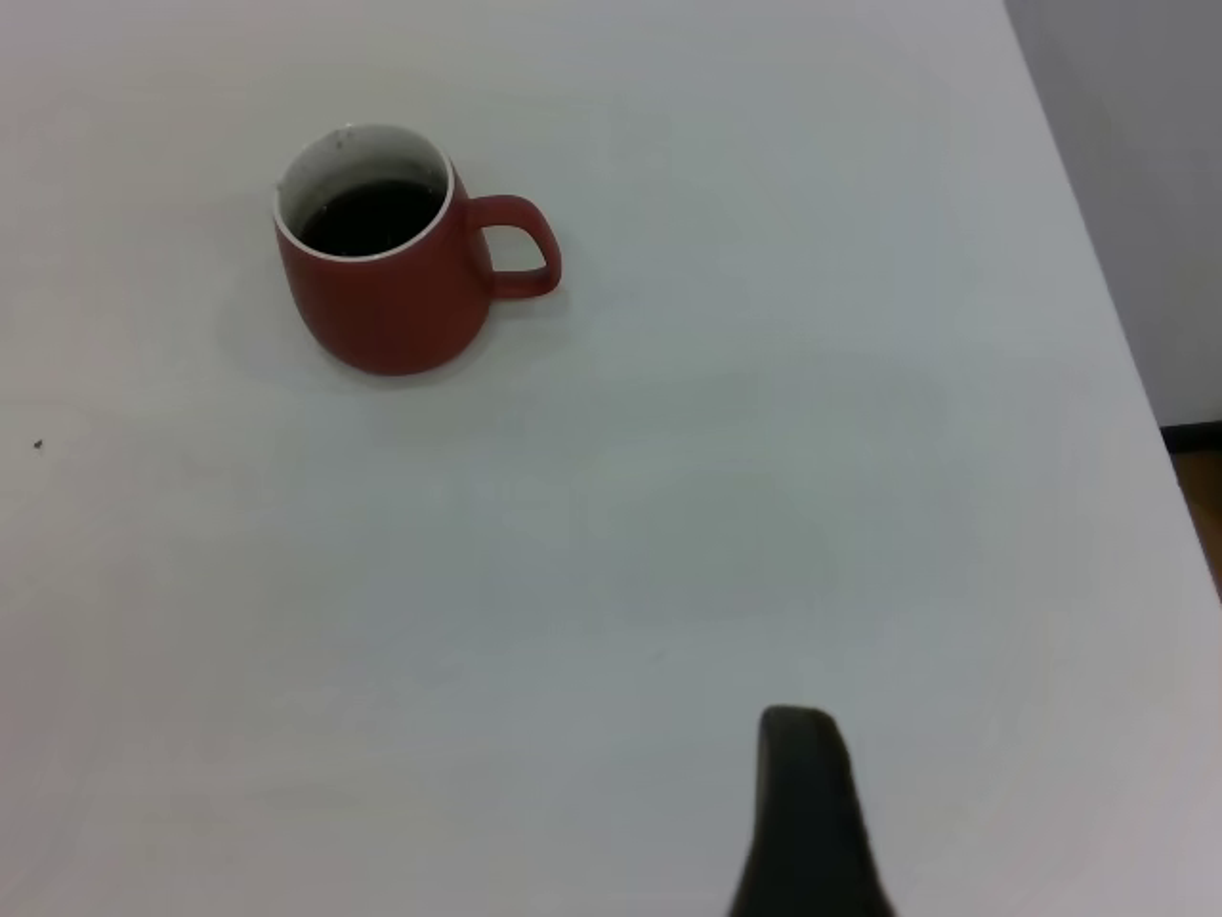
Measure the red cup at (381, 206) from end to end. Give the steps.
Real size ~ 11.0 cm
Opposite edges: (332, 135), (472, 339)
Size in the image = sqrt((472 - 332)**2 + (339 - 135)**2) = 247 px
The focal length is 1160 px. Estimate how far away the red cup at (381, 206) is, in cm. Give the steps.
Depth = focal length * real size / size in the image = 1160 * 11.0 / 247 = 51.7 cm
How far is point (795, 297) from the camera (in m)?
0.573
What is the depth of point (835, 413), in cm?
54.1
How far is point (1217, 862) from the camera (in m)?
0.444
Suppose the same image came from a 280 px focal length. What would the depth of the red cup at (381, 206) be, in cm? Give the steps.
Depth = focal length * real size / size in the image = 280 * 11.0 / 247 = 12.5 cm
